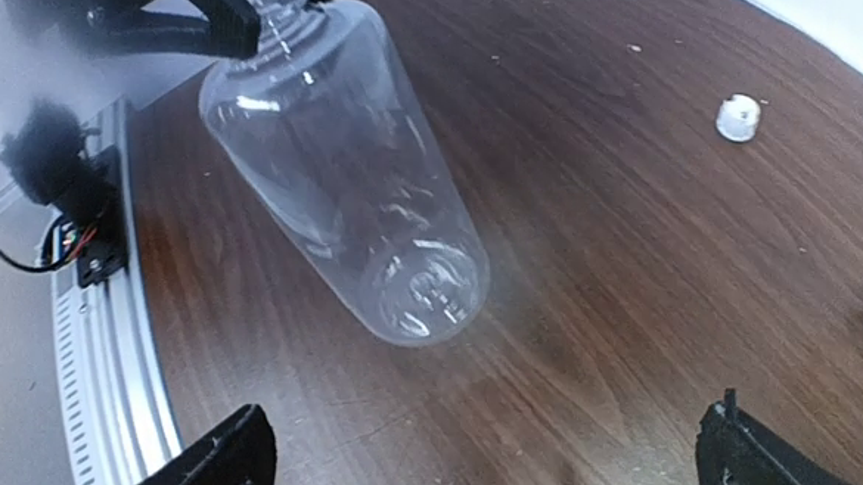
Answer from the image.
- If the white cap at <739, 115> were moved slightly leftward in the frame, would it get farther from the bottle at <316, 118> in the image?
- no
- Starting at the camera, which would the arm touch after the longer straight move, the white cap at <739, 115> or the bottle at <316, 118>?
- the white cap
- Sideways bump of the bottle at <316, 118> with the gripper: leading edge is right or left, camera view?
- left
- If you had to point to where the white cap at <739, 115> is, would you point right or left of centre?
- right
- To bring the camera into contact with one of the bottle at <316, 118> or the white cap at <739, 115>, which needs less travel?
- the bottle
